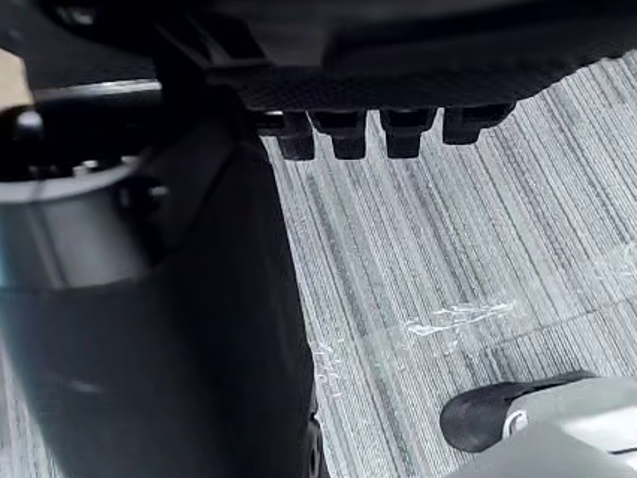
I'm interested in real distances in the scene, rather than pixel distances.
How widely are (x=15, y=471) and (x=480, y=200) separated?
772mm

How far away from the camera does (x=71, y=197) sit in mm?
48

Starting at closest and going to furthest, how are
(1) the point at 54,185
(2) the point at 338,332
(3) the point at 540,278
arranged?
1. (1) the point at 54,185
2. (3) the point at 540,278
3. (2) the point at 338,332

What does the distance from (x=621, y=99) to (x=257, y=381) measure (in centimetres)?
64.0

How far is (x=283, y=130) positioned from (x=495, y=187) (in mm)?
522

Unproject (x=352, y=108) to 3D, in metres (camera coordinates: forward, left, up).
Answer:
(0.077, -0.006, 0.023)

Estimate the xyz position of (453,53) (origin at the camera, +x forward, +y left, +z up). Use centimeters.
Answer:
(5.8, -1.8, 2.5)

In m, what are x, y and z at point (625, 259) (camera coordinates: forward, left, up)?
(0.501, -0.358, -0.024)

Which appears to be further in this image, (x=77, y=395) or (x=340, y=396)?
(x=340, y=396)

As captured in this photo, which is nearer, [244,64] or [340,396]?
[244,64]

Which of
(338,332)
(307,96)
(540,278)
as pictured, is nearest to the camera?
(307,96)

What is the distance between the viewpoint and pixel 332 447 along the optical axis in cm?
57.3

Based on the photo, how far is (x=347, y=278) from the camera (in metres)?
0.606

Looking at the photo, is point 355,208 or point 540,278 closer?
point 540,278

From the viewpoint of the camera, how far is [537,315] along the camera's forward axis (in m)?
0.521

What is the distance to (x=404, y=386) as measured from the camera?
0.557 meters

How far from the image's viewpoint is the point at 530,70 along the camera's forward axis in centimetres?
6.3

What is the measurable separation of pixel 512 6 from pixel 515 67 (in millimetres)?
14

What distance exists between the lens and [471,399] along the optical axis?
500 mm

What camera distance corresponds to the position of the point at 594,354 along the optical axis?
1.621ft

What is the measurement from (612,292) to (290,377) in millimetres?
547

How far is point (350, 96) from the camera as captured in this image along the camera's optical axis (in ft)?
0.233

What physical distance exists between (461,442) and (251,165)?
0.527 metres
